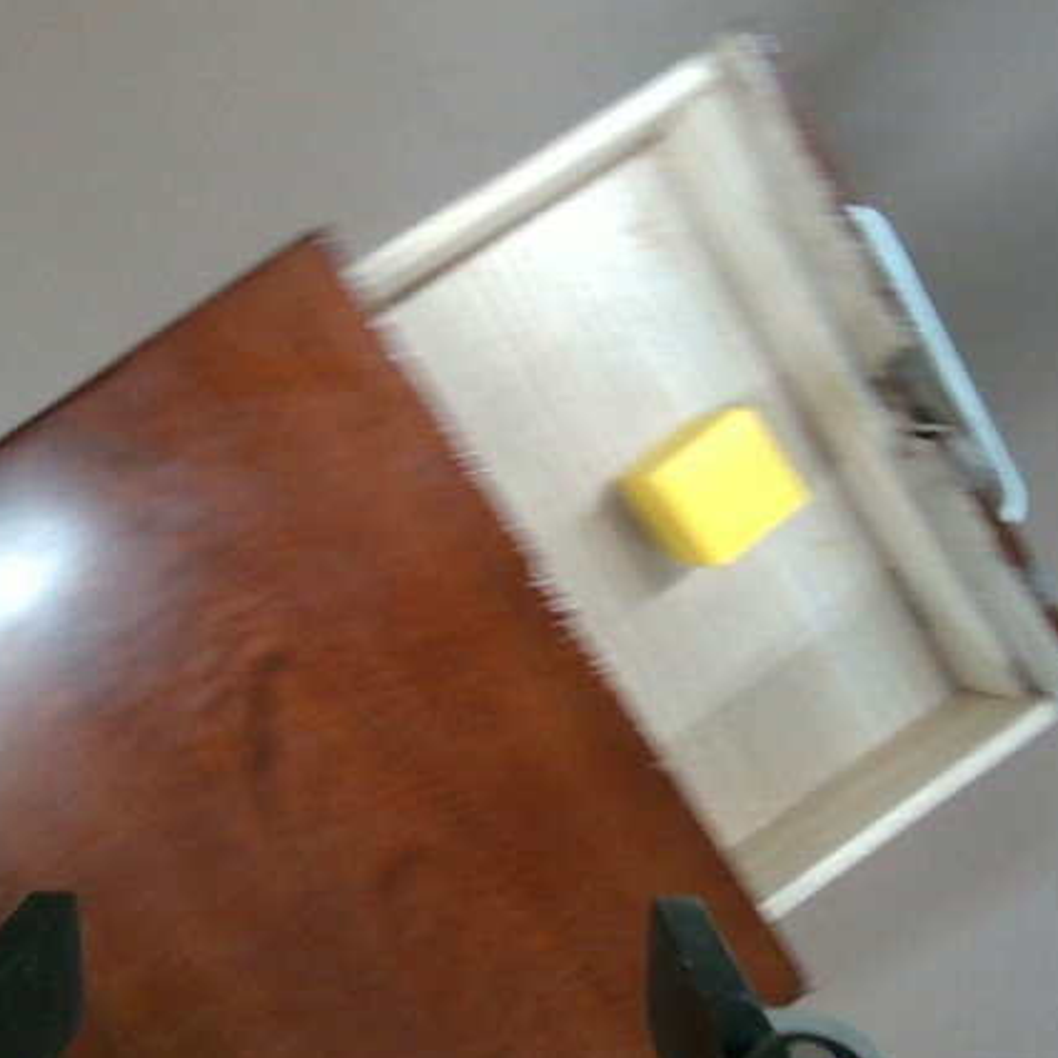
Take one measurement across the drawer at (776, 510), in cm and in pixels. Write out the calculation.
Real size ≈ 32.7 cm
Endpoints: (551, 146), (950, 791)
Size in pixels = √((950 - 551)² + (791 - 146)²) = 758 px
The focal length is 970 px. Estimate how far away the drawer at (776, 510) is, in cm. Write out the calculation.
Depth = focal length × real size / size in pixels = 970 × 32.7 / 758 = 41.8 cm
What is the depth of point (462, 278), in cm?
44.5
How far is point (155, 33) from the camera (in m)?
0.512
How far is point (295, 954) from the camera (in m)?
0.358
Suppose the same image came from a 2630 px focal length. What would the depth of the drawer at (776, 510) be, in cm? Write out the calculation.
Depth = focal length × real size / size in pixels = 2630 × 32.7 / 758 = 113.5 cm
